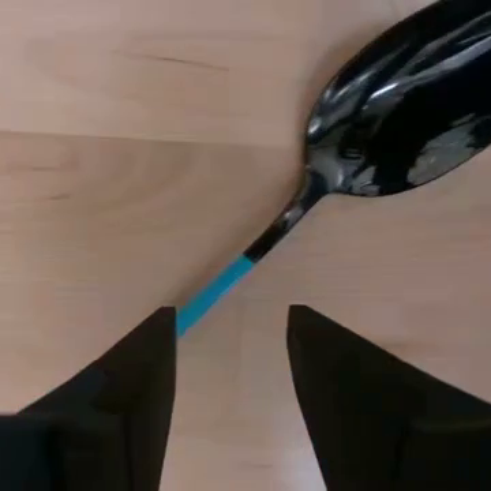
[request] Identify whether the dark shiny oval bowl @ x=390, y=116 is left or right of the gripper in the image. Tell me briefly.
[reply] That's right.
[request] How far forward, along the gripper's axis, is the dark shiny oval bowl @ x=390, y=116 from the tips of the jaws? Tell me briefly.
[reply] That'd be 0.6 inches.
